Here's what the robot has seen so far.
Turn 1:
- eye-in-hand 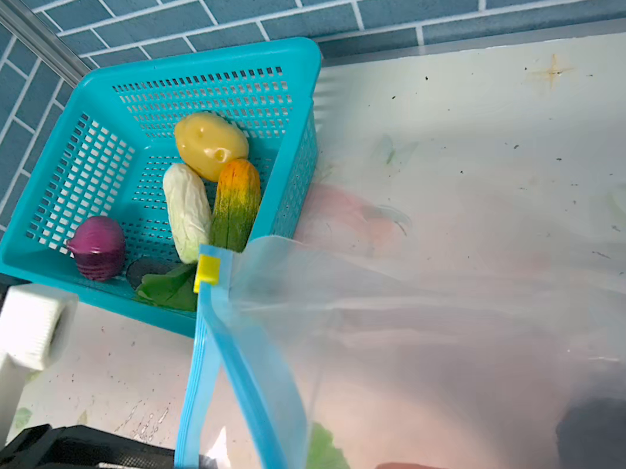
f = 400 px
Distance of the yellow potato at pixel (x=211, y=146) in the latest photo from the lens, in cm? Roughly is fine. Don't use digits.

Forty-four centimetres.

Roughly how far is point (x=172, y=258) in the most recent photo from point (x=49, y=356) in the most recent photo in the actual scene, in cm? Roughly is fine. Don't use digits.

Thirty-two centimetres.

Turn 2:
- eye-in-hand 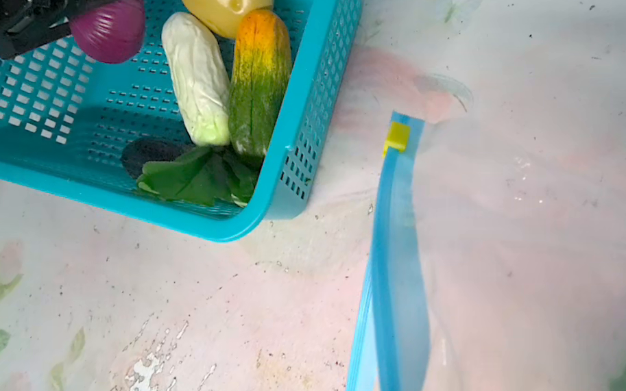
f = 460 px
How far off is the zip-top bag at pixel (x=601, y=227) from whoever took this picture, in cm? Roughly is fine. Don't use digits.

Twenty-nine centimetres.

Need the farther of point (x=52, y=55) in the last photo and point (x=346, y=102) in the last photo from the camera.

Point (x=52, y=55) in the last photo.

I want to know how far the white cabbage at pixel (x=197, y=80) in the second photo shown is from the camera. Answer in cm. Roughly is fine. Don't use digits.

Forty-three centimetres.

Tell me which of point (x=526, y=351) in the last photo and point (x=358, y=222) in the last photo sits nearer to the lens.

Point (x=526, y=351) in the last photo.

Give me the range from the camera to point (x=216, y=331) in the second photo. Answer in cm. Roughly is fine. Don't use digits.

Forty centimetres.

